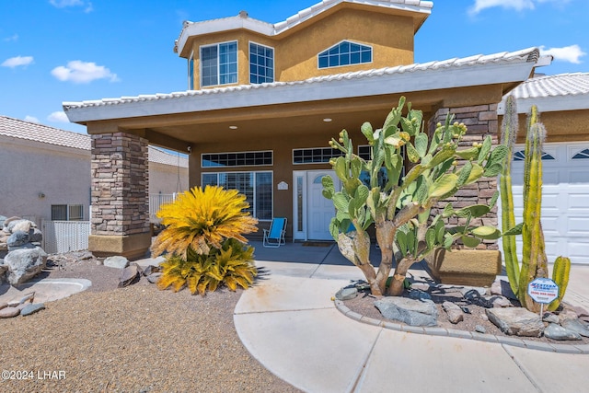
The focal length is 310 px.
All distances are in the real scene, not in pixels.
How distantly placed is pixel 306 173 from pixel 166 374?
23.4ft

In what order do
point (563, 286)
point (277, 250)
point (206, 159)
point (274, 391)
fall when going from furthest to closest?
point (206, 159) > point (277, 250) > point (563, 286) > point (274, 391)

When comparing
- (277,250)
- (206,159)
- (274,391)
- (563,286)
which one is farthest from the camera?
(206,159)

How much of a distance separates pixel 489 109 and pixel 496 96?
0.21 metres

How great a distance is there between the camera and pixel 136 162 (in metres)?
7.05

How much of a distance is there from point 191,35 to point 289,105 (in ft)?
22.4

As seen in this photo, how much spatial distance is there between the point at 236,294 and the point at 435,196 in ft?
10.0

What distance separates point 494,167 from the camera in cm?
371

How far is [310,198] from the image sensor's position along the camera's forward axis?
30.5 ft

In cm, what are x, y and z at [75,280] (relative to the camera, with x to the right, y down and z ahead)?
(-386, 148, 542)

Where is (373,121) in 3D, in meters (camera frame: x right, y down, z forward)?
(1.83, -1.75, 7.12)

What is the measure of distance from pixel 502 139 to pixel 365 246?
2229 millimetres

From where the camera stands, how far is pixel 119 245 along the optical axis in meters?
6.48

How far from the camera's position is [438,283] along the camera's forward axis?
489 cm

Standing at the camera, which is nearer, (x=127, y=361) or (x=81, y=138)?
(x=127, y=361)

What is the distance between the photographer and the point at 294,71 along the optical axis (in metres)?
10.1

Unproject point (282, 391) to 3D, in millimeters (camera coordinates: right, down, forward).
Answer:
(-91, 1548, 2434)

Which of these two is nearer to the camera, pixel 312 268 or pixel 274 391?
pixel 274 391

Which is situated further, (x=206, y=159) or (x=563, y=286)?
(x=206, y=159)

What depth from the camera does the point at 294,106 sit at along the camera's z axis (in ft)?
18.7

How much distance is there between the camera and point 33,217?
9328 millimetres

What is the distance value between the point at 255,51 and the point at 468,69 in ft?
24.4

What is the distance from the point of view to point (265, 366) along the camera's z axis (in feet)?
9.04
